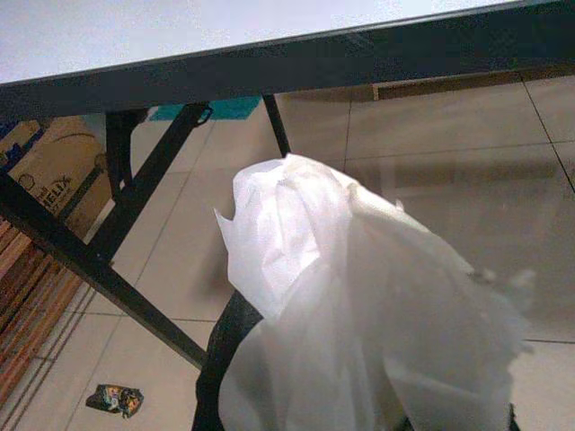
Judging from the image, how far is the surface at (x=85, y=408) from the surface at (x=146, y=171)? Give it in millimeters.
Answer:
641 mm
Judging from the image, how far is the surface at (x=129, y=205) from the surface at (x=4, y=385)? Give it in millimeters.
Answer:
777 mm
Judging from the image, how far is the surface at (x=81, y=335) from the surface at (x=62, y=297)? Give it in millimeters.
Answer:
131 mm
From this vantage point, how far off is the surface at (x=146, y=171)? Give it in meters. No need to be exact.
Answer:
0.55 m
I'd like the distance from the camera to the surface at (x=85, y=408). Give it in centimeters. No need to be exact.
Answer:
84 cm
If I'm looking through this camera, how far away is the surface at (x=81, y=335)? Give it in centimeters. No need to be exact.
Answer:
96 cm
